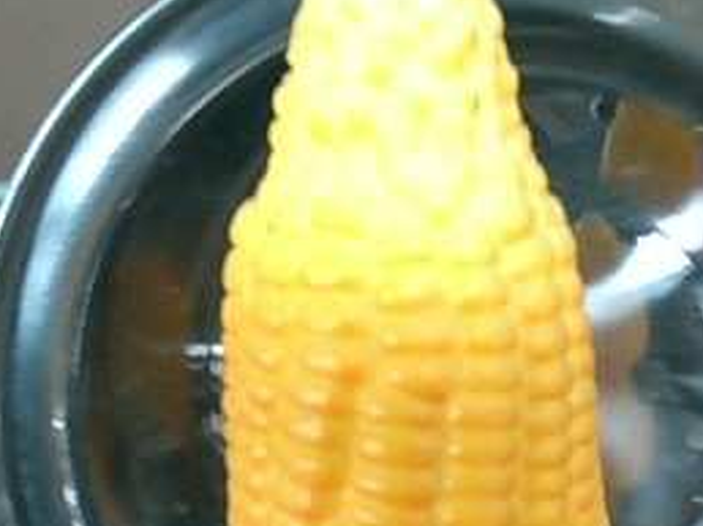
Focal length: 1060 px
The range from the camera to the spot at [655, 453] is 0.271 metres.
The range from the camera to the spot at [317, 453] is 0.124 metres.
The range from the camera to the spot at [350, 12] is 0.129 metres.
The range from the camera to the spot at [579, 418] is 0.126 metres.
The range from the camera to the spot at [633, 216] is 0.272 metres.
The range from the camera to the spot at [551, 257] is 0.125 metres.
